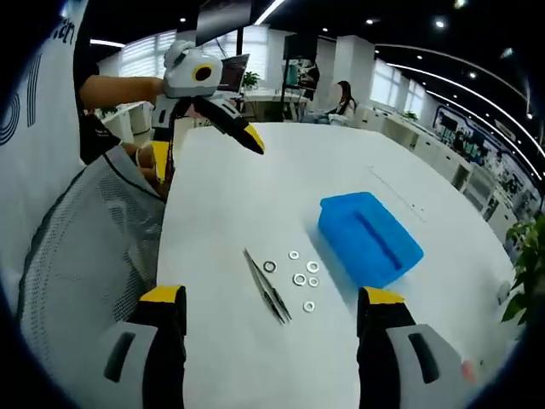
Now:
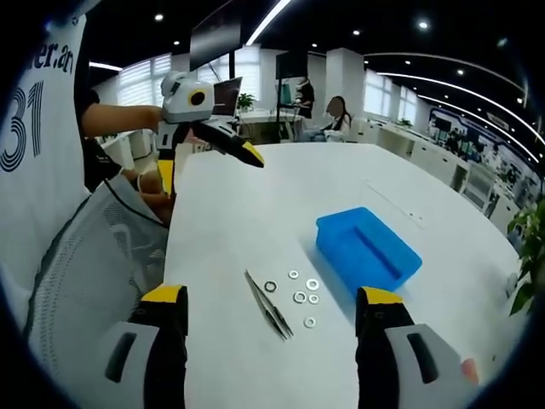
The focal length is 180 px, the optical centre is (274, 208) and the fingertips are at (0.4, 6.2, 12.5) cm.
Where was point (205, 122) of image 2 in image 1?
[208, 98]
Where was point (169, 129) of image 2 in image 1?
[169, 103]
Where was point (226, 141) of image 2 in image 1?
[227, 121]
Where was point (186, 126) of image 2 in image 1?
[188, 101]
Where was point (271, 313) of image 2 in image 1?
[270, 294]
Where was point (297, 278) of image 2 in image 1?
[297, 259]
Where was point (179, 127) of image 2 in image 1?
[179, 102]
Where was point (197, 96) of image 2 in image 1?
[202, 71]
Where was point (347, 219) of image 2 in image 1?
[351, 202]
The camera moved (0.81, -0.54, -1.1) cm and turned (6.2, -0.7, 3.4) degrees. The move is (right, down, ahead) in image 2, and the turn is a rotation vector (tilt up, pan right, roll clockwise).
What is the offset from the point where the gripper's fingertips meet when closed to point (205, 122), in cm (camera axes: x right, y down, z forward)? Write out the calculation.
In image 1: (208, 98)
Lens distortion: too large to triangulate
Estimated depth ≈ 25.2 cm
Right of the camera ≈ -11.1 cm
Down from the camera ≈ -14.0 cm
From the fingertips = (right, down, depth) - fingertips = (-11.1, -14.0, 25.2) - (0.4, 6.2, 12.5) = (-11.5, -20.2, 12.7) cm
Would the fingertips close on that exact spot? no
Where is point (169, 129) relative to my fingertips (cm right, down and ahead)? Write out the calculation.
In image 1: (169, 103)
Lens distortion: too large to triangulate
Estimated depth ≈ 20.9 cm
Right of the camera ≈ -15.1 cm
Down from the camera ≈ -11.4 cm
From the fingertips = (right, down, depth) - fingertips = (-15.1, -11.4, 20.9) - (0.4, 6.2, 12.5) = (-15.5, -17.6, 8.4) cm
Would the fingertips close on that exact spot? no
